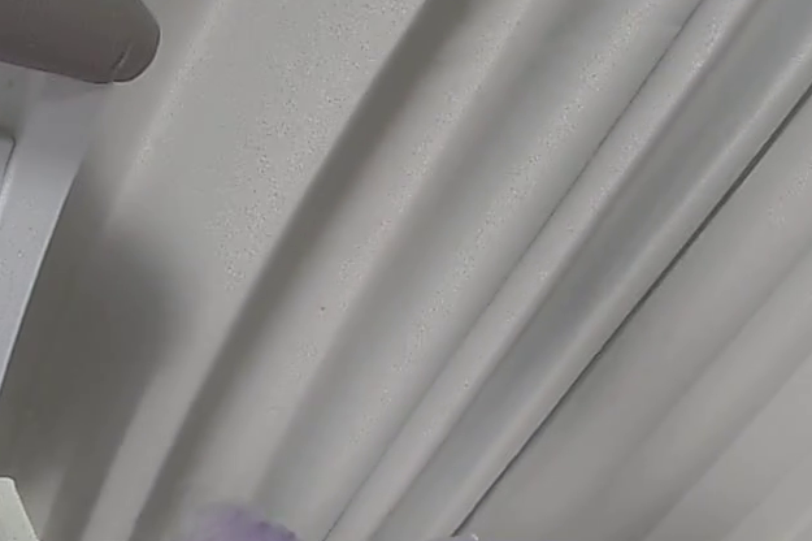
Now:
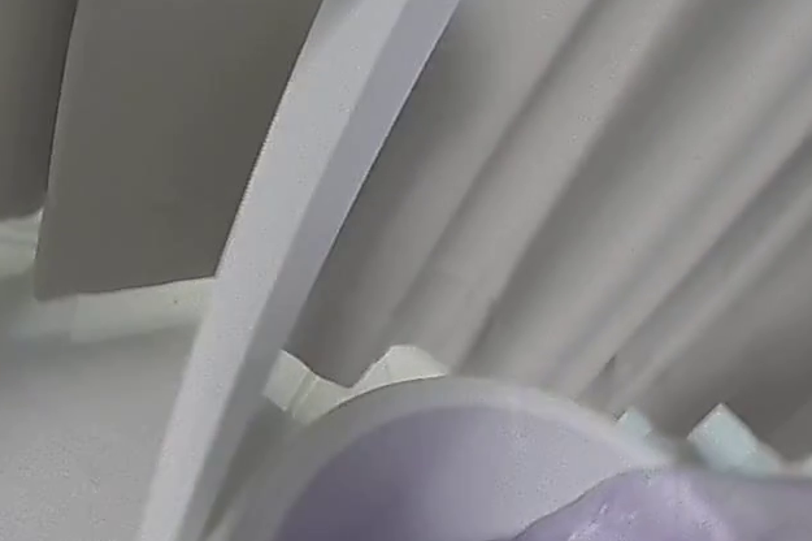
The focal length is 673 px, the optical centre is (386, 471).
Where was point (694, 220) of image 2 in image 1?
[404, 438]
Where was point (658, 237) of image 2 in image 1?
[373, 453]
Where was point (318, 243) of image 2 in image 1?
out of view
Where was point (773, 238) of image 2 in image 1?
[498, 449]
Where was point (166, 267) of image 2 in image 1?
out of view
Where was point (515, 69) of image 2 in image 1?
[214, 314]
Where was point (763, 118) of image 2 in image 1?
[451, 347]
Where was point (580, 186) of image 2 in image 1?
[297, 410]
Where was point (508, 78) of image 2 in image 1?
[210, 322]
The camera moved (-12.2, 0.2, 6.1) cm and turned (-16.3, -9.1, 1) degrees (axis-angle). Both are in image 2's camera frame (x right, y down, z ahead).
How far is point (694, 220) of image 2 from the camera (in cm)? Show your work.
Match in image 1: (404, 438)
Lens distortion: too large to triangulate
Depth by eye ~ 43.1 cm
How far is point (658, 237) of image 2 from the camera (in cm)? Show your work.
Match in image 1: (373, 453)
Lens distortion: too large to triangulate
Depth by eye ~ 44.6 cm
